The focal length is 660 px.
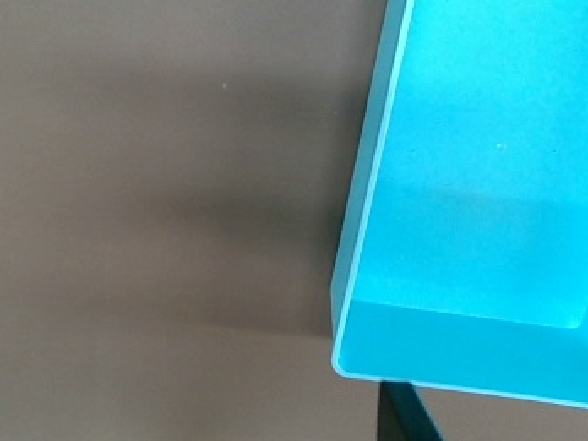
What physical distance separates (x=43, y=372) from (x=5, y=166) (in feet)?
0.642

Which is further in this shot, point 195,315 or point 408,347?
point 195,315

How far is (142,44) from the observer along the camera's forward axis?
1.586ft

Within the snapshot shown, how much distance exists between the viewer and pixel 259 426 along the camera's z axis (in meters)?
0.619

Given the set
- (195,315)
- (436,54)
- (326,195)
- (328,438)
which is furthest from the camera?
(328,438)

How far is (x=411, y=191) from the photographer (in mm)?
540

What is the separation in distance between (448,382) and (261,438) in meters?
0.213

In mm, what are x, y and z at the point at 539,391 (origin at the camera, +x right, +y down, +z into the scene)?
(178, 123, 505)

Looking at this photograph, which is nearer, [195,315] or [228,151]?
[228,151]

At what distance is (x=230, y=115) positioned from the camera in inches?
20.02

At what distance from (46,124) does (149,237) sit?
0.125 m

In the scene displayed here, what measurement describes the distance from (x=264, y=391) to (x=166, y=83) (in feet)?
0.953

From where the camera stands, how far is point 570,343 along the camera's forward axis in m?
0.573

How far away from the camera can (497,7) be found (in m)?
0.488

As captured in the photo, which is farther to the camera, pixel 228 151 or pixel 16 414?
pixel 16 414

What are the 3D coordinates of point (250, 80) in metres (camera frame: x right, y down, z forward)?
(-0.034, -0.109, 0.499)

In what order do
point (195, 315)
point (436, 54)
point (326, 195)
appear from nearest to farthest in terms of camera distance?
point (436, 54) < point (326, 195) < point (195, 315)

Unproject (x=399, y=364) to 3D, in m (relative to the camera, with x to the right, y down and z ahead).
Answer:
(0.076, 0.104, 0.500)

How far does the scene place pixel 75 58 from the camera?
1.588 feet

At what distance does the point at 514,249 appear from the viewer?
22.18 inches

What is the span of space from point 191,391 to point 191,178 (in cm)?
20.3

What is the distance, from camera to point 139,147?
1.685 feet

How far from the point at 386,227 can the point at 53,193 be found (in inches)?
10.85
